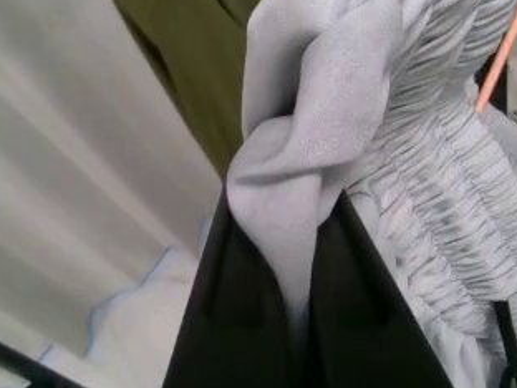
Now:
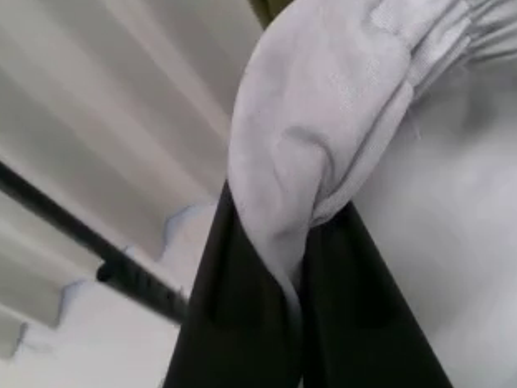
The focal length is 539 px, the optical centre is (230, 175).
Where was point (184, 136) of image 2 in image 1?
[103, 227]
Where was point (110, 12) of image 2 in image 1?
[20, 114]
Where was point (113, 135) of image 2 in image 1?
[29, 233]
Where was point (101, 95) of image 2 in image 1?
[15, 195]
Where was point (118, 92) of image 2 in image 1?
[32, 190]
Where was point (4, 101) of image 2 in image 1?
out of view
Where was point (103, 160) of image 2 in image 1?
[20, 259]
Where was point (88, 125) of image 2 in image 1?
[2, 225]
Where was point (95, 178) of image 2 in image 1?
[12, 279]
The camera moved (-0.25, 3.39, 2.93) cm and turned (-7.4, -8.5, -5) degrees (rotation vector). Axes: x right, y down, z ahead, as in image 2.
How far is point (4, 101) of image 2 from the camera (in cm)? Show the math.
Match in image 1: out of view, so can't triangulate
Depth ≈ 113.0 cm
